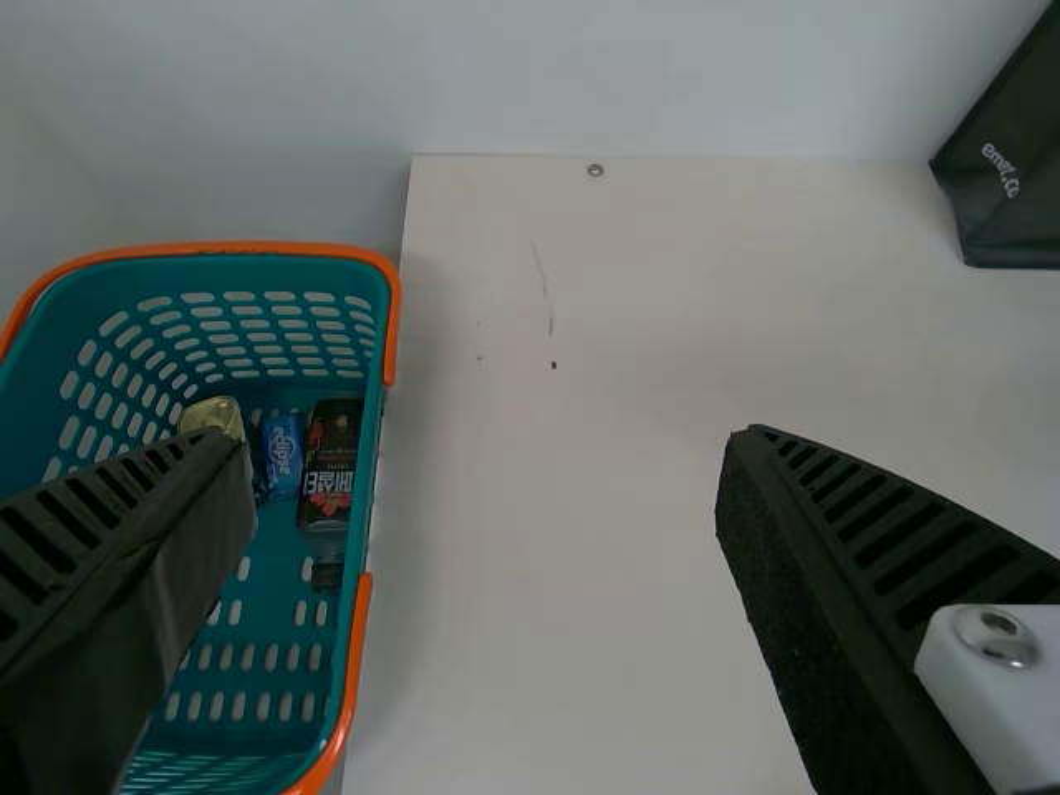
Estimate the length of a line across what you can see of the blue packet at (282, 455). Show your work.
Real size ≈ 7.9 cm
Edges: (278, 416), (287, 497)
Size in pixels = √((287 − 278)² + (497 − 416)²) = 81 px
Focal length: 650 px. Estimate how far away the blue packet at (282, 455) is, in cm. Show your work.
Distance = focal length × real size ÷ size in pixels = 650 × 7.9 ÷ 81 = 63.4 cm
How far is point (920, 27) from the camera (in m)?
0.49
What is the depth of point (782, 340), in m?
0.51
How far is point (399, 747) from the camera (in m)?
0.38
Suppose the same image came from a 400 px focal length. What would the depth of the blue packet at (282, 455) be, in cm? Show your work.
Distance = focal length × real size ÷ size in pixels = 400 × 7.9 ÷ 81 = 39.0 cm
